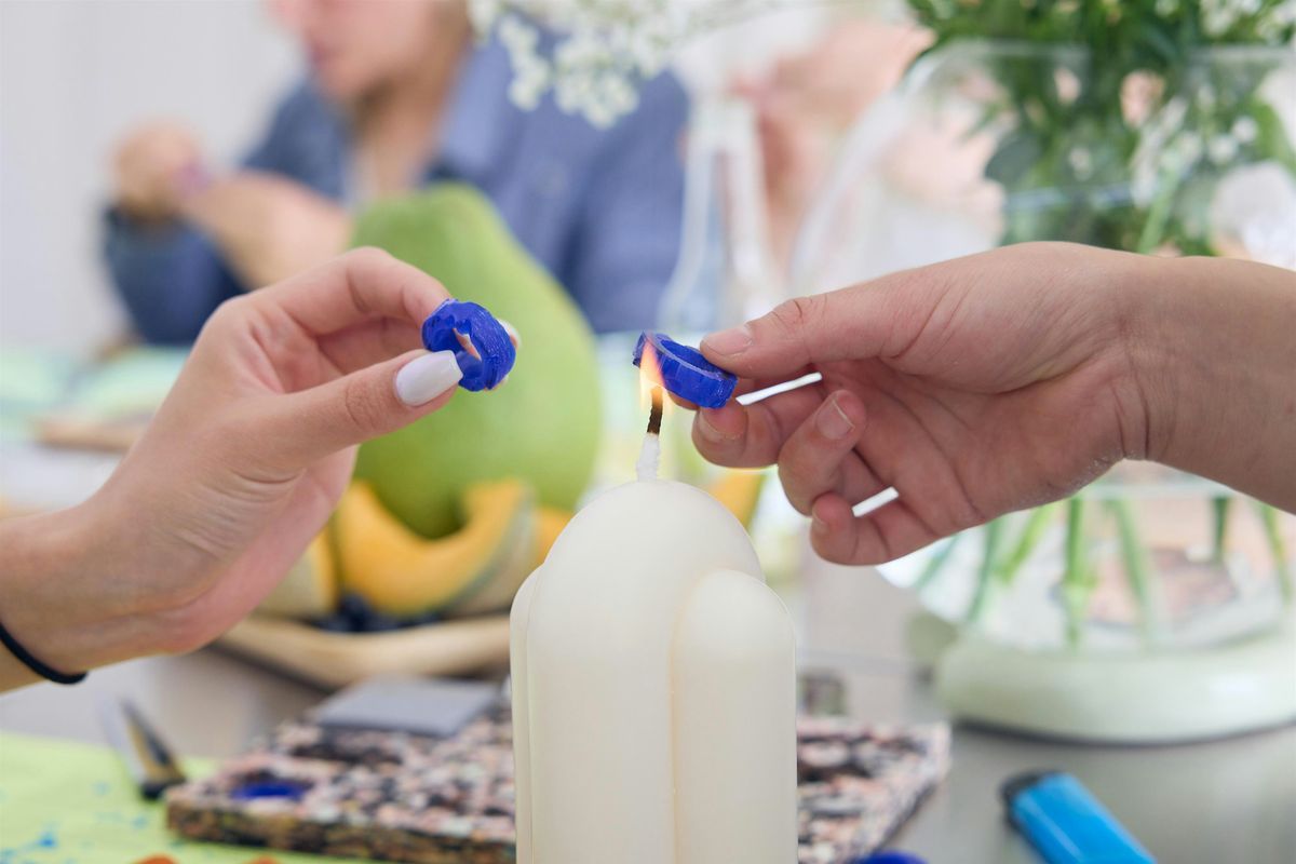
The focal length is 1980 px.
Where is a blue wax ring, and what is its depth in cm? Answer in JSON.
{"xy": [687, 370], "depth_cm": 53.2}
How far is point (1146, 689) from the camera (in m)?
0.699
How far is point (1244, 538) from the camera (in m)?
0.691
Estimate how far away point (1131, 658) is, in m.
0.705
